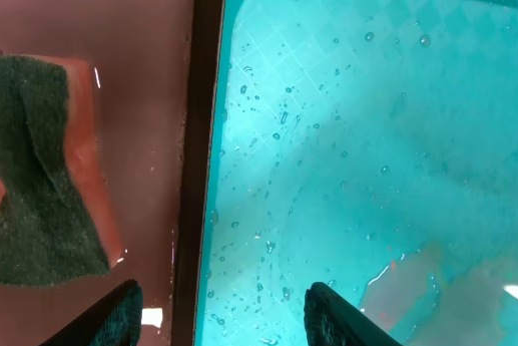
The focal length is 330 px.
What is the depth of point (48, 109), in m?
0.120
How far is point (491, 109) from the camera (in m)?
0.180
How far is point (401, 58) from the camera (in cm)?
16.5
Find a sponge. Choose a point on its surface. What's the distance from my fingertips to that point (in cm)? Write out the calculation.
Where the fingertips would meet: at (221, 297), depth ≈ 9.5 cm
Sponge: at (17, 98), depth ≈ 11.5 cm
Forward = object depth - fingertip depth = 11.5 - 9.5 = 2.0 cm
Right of the fingertips ≈ -7.3 cm
Down from the fingertips ≈ -6.3 cm
Total distance = √(forward² + right² + down²) = √(2.0² + (-7.3)² + (-6.3)²) = 9.8 cm
